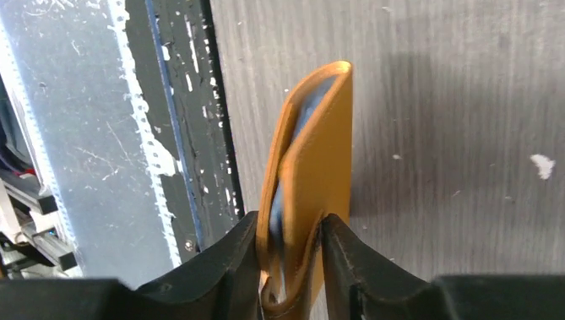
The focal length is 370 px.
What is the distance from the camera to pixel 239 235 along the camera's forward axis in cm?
11.4

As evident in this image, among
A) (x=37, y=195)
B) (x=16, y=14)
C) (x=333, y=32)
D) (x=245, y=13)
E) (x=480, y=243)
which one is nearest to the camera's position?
(x=480, y=243)

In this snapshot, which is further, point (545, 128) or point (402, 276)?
point (545, 128)

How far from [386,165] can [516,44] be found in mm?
78

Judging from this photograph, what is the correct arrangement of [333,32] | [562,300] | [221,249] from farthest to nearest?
1. [333,32]
2. [221,249]
3. [562,300]

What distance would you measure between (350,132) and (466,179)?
0.060 meters

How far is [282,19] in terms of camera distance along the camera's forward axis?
207 mm

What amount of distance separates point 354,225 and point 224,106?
0.126 meters

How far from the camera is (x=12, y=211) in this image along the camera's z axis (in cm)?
76.6

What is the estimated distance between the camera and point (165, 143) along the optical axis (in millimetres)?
328

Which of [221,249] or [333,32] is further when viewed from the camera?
[333,32]

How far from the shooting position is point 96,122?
1.376 feet

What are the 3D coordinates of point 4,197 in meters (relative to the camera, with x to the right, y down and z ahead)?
(-0.562, 0.076, 0.755)

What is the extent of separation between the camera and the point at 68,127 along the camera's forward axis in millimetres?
488

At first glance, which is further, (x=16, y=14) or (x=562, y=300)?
(x=16, y=14)

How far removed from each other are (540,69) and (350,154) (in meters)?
0.077

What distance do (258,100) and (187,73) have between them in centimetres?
7.7

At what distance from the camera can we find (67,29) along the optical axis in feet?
1.314

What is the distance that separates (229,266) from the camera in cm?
8.8

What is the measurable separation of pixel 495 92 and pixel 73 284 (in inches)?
6.19

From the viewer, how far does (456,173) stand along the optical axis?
6.45 inches

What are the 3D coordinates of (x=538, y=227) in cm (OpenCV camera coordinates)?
(10.7, 2.8, 14.6)

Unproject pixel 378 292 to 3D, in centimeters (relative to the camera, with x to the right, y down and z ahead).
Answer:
(1.9, 2.6, 6.9)
